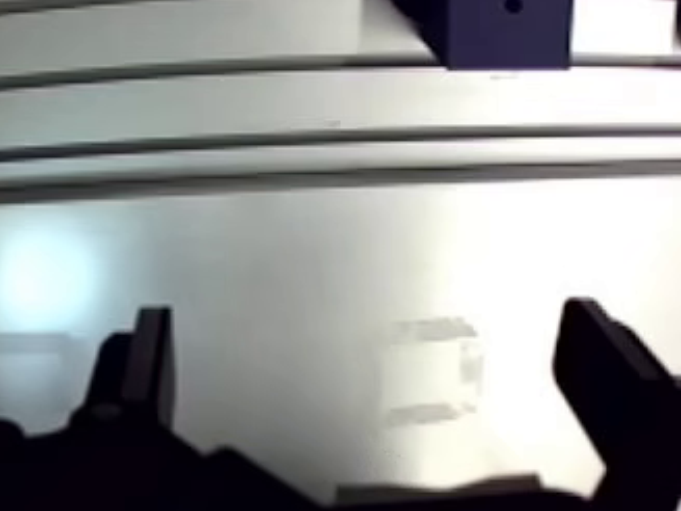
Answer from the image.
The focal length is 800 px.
[request] In terms of distance from the camera, does the spot at 414,285 exceed the spot at 135,360?
[reply] yes
[request] I'd like the distance from the camera to the slotted aluminium table at 287,248. Reply in plain English.
[reply] About 0.540m from the camera.
[request] How far is the spot at 518,40 away from the slotted aluminium table at 287,248? Reply in plain English.
[reply] About 0.211m.
[request] Does the spot at 9,389 appear deeper in the image than the spot at 518,40?
[reply] yes
[request] What's the camera depth reading for the spot at 42,165? Reply in plain English.
[reply] Roughly 0.500m from the viewpoint.
[request] Is the spot at 160,127 less than 0.27m from the camera?
[reply] no
